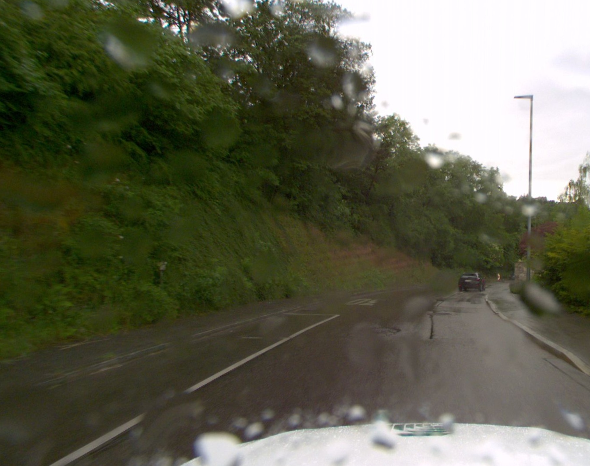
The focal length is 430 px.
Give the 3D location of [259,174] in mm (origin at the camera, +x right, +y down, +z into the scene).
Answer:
(-1366, -2668, 21513)

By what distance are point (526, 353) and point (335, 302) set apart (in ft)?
39.6

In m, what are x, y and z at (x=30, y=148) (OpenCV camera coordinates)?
(-4.98, -1.61, 10.35)

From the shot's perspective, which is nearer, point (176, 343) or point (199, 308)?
point (176, 343)

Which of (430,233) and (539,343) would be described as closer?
(539,343)

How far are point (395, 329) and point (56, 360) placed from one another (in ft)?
21.0

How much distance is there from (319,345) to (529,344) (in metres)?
3.95

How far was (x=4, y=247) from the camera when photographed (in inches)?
332

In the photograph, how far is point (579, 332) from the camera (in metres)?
7.22

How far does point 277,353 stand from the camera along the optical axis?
7626mm

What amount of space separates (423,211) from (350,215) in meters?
23.3

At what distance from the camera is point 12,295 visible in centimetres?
869

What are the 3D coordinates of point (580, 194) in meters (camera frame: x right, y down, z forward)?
(29.48, -4.25, 39.05)

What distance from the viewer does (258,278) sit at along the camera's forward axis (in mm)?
16950

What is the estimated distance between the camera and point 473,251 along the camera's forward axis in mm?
58284

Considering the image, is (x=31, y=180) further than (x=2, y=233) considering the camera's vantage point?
Yes

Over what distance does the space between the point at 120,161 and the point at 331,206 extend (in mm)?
19424

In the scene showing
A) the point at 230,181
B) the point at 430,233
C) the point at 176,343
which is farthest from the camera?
the point at 430,233

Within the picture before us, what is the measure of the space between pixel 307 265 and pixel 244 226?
591 centimetres

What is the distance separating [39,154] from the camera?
34.0ft

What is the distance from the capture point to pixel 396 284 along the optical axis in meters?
36.7

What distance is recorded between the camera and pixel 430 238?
4722 cm

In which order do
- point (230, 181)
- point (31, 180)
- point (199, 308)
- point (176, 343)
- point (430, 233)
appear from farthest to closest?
1. point (430, 233)
2. point (230, 181)
3. point (199, 308)
4. point (31, 180)
5. point (176, 343)
